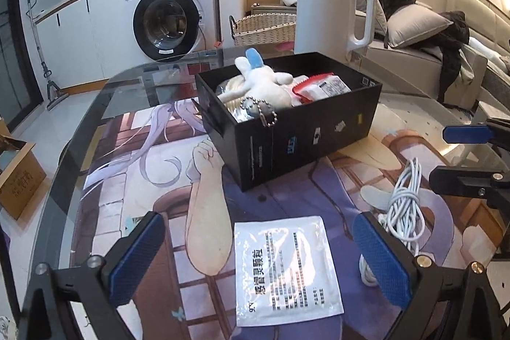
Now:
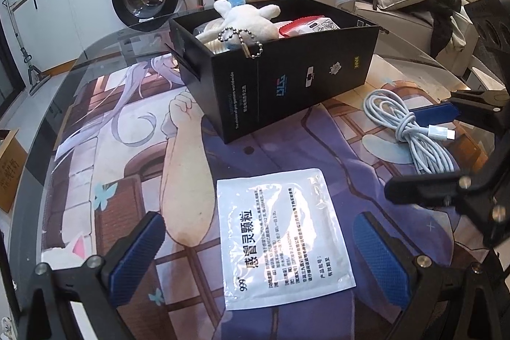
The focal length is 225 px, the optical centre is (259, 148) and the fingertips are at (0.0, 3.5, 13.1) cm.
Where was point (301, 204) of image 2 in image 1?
[303, 245]
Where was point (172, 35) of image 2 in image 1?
[197, 90]
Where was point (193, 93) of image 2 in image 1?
[215, 142]
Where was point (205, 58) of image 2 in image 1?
[228, 121]
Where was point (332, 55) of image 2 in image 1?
[337, 115]
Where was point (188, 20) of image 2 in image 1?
[211, 75]
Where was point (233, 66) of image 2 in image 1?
[252, 131]
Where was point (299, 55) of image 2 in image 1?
[308, 119]
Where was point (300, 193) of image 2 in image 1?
[303, 236]
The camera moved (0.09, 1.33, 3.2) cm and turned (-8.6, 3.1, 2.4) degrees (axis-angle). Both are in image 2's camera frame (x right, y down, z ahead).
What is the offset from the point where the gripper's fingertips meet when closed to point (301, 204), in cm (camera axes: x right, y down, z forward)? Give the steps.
Same point in image 1: (303, 245)
Lens distortion: small
Without the rotation = (303, 245) rotated by (8.6, -3.1, -2.4) degrees = (292, 205)
Disparity in x = 292 - 301 = -9 px, too small to triangulate
Estimated depth ≈ 13.5 cm
Right of the camera ≈ 2.6 cm
Down from the camera ≈ 3.5 cm
From the fingertips = (right, down, depth) - fingertips = (2.6, 3.5, 13.5) - (0.0, 3.5, 13.1) = (2.6, 0.0, 0.4) cm
Between the fingers? maybe
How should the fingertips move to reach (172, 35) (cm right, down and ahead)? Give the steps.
Same point in image 1: (197, 90)
Lens distortion: too large to triangulate
Estimated depth ≈ 18.6 cm
Right of the camera ≈ -8.5 cm
Down from the camera ≈ -11.0 cm
From the fingertips = (right, down, depth) - fingertips = (-8.5, -11.0, 18.6) - (0.0, 3.5, 13.1) = (-8.5, -14.5, 5.5) cm
Between the fingers? no
